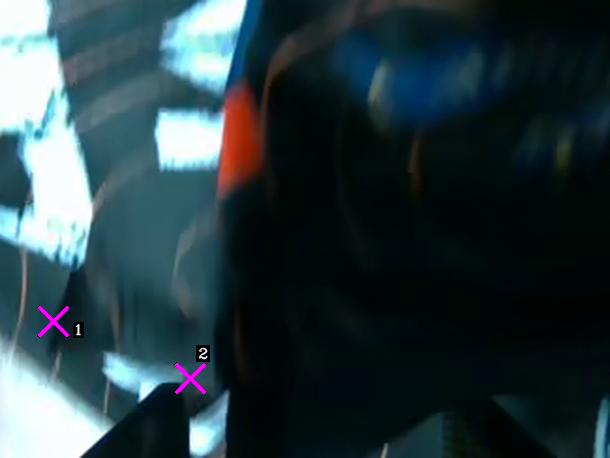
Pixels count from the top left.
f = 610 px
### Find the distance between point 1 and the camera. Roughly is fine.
About 0.14m.

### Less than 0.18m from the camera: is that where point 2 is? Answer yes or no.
Yes.

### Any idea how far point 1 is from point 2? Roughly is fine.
About 0.03m.

